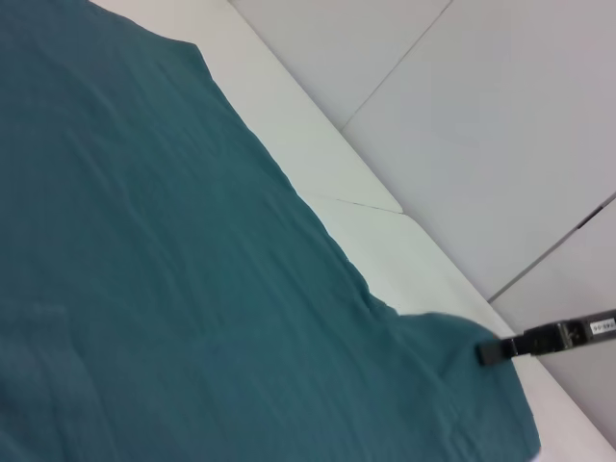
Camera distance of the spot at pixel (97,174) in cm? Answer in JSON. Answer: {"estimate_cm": 41}
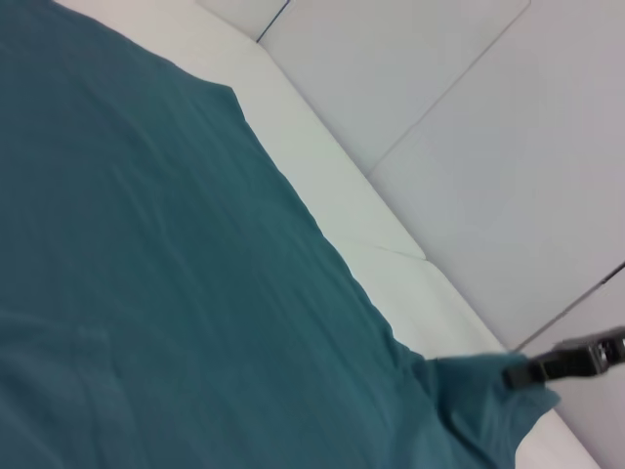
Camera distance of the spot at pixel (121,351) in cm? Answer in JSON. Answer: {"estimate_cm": 32}
